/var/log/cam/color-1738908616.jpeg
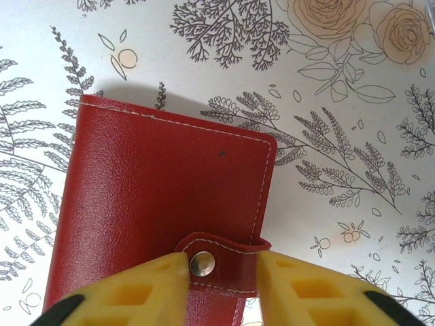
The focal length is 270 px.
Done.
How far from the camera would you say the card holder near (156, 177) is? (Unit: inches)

3.5 inches

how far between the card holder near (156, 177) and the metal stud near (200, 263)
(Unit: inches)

1.3 inches

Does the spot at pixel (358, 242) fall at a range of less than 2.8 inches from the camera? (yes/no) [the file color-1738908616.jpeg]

No

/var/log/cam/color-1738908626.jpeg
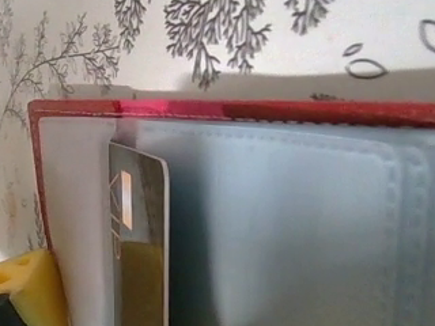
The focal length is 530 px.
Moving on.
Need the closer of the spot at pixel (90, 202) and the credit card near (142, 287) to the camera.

The credit card near (142, 287)

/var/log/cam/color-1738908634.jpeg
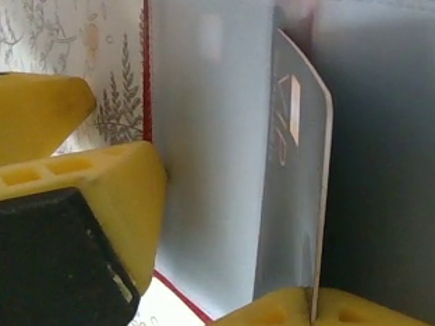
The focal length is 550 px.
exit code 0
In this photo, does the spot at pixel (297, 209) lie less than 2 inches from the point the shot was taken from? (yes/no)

No

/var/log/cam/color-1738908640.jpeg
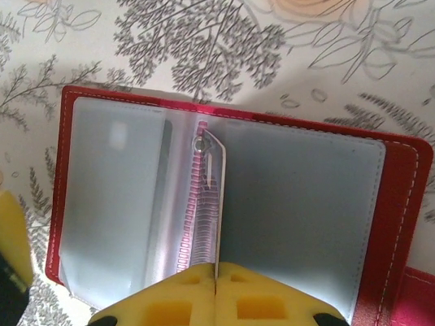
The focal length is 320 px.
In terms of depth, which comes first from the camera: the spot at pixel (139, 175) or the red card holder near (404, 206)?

The red card holder near (404, 206)

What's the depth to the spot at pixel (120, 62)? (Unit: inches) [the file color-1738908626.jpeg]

5.1 inches

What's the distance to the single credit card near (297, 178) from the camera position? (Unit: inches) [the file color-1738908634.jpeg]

4.1 inches

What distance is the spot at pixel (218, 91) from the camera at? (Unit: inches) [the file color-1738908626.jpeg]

3.9 inches

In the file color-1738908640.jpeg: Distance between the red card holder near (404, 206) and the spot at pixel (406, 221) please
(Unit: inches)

0.2 inches

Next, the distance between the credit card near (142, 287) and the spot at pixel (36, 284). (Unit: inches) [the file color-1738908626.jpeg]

2.1 inches

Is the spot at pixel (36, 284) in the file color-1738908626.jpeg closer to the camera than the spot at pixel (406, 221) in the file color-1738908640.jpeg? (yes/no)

No

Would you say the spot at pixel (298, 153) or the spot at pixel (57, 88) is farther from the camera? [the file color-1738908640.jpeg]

The spot at pixel (57, 88)

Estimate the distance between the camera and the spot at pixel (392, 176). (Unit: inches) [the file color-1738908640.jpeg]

3.9 inches

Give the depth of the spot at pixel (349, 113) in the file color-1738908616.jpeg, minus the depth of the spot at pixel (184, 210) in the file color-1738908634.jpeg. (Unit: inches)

-1.9 inches

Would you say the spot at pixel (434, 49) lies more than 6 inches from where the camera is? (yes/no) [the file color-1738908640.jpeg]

No

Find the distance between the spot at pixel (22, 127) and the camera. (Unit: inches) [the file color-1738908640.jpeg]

7.2 inches

